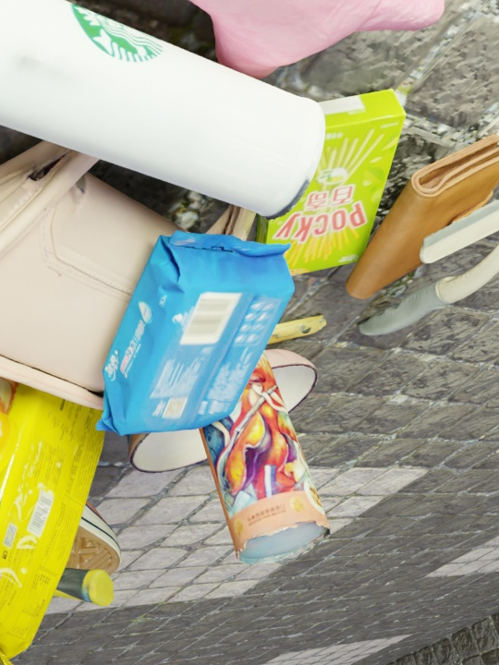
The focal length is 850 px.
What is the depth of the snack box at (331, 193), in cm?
59.5
